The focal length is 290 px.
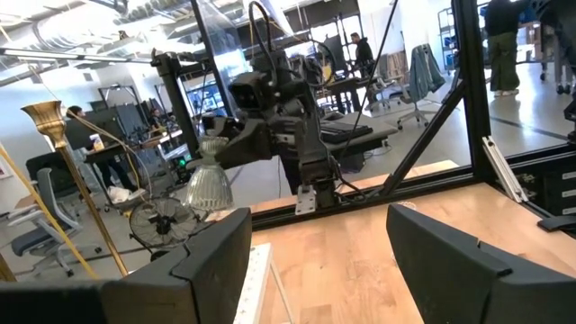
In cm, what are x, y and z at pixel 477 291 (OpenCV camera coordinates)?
(4.0, 2.7, 6.2)

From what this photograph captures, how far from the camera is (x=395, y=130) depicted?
3.515ft

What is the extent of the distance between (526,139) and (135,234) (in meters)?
3.592

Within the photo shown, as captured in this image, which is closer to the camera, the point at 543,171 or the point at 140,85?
the point at 543,171

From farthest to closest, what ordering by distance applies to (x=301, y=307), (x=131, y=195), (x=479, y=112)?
(x=131, y=195), (x=479, y=112), (x=301, y=307)

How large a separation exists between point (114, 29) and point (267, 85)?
16.883 ft

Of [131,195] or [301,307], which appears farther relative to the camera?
[131,195]

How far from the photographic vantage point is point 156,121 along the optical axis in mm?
4909

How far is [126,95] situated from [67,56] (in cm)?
92.6

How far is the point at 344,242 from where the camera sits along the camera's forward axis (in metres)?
0.585

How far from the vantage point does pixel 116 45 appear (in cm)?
465.5

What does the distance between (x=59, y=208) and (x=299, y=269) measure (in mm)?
3326

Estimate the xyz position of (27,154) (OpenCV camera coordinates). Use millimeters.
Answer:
(-3983, -160, 4366)

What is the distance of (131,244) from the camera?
2.962 m

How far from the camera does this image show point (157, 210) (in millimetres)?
2450

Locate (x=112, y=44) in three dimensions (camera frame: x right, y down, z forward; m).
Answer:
(-2.849, -1.924, 4.611)

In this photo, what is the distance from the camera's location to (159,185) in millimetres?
4375

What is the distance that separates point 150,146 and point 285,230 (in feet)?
13.997

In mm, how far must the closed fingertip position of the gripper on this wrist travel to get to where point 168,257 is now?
57

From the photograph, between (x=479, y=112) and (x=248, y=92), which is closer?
(x=248, y=92)

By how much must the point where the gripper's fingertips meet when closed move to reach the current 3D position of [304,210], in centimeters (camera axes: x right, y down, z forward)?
(2.5, 9.3, 61.4)

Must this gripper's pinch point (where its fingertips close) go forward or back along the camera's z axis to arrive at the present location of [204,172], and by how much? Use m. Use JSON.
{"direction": "forward", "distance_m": 0.261}

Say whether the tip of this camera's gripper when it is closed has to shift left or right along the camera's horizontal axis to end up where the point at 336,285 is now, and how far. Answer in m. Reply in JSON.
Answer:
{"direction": "right", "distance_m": 0.065}

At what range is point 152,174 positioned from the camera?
4.397 meters

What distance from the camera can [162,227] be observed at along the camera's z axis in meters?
2.425

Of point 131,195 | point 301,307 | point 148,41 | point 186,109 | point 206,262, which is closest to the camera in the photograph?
point 206,262

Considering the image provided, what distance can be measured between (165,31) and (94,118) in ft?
6.209
